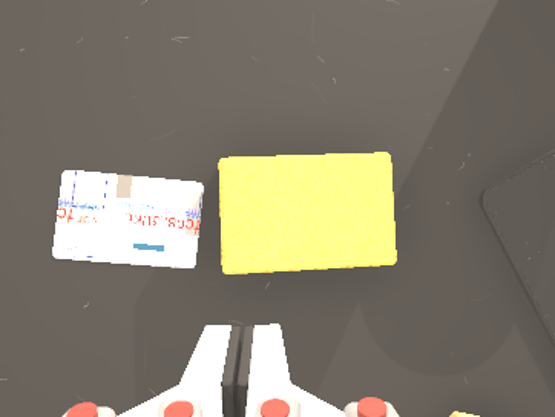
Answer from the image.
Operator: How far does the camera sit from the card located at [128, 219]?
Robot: 0.331m
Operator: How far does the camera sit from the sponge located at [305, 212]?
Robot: 0.308m
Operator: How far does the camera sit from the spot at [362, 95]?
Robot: 0.346m
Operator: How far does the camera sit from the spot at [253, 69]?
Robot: 0.338m
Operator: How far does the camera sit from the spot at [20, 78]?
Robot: 0.323m
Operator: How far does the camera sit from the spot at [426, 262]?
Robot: 0.353m
